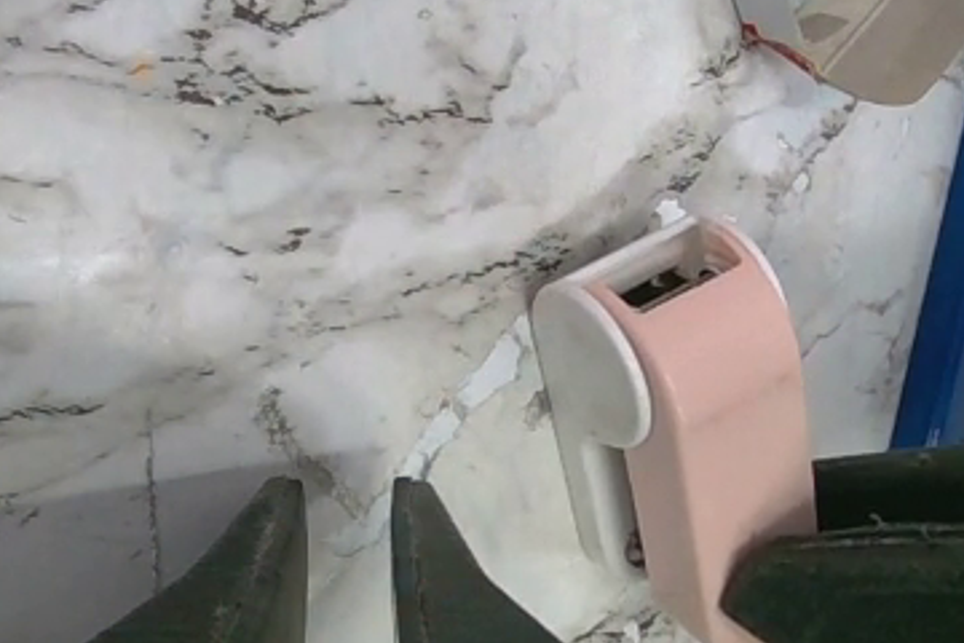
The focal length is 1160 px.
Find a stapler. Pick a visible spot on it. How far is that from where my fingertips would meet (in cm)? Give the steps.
Where the fingertips would meet: pixel (348, 504), depth ≈ 14.9 cm
Stapler: pixel (665, 328), depth ≈ 15.2 cm
Forward = object depth - fingertip depth = 15.2 - 14.9 = 0.3 cm
Right of the fingertips ≈ 4.1 cm
Down from the fingertips ≈ -2.3 cm
Straight-line distance = √(forward² + right² + down²) = √(0.3² + 4.1² + (-2.3)²) = 4.7 cm
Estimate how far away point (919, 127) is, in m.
0.226
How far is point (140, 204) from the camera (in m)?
0.130
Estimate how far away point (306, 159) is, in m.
0.142
